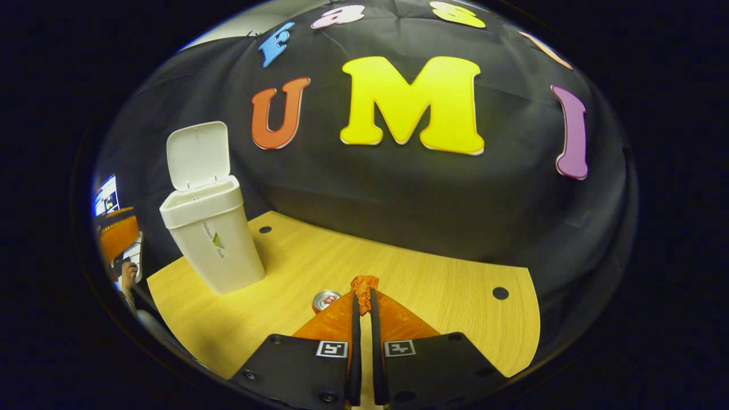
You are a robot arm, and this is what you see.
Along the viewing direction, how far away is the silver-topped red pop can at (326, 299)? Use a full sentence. The silver-topped red pop can at (326, 299) is at a depth of 10.8 in.
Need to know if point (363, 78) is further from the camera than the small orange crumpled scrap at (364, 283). yes
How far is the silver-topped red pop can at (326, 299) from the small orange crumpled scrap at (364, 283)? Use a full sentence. The silver-topped red pop can at (326, 299) and the small orange crumpled scrap at (364, 283) are 7.2 in apart.
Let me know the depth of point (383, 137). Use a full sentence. The distance between the lens and point (383, 137) is 16.6 in.
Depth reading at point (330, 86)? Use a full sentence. From the lens, point (330, 86) is about 16.5 in away.
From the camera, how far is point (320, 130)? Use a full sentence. The photo places point (320, 130) at a depth of 19.0 in.
